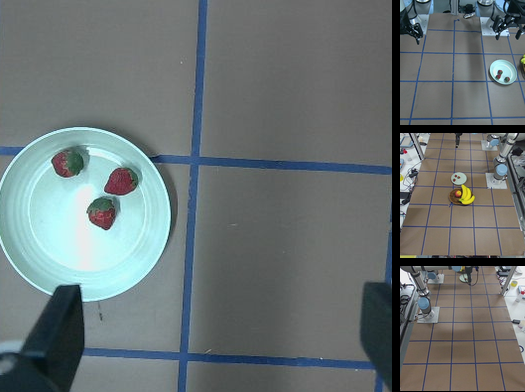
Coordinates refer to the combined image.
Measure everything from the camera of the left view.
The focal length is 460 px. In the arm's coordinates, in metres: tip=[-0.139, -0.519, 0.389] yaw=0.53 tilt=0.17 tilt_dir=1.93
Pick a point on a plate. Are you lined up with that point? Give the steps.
Plate: pixel (41, 242)
Spot straight below the gripper: (196, 199)
Offset right in the image ≈ -0.182 m
Offset up in the image ≈ -0.048 m
Image right, in the arm's axes = (cos(yaw), sin(yaw)) = (cos(0.53), sin(0.53)) = (0.863, 0.506)
Image up, in the arm's axes = (-sin(yaw), cos(yaw)) = (-0.506, 0.863)
Move = offset right × image right + offset up × image up = -0.182 × (0.863, 0.506) + (-0.048) × (-0.506, 0.863) = (-0.133, -0.134) m
Target = tip + move = (-0.139, -0.519) + (-0.133, -0.134) = (-0.272, -0.653) m
Distance to move = √((-0.133)² + (-0.134)²) = 0.189 m
Lined up (within 0.02 m)? 0.189 ≥ 0.02, so no
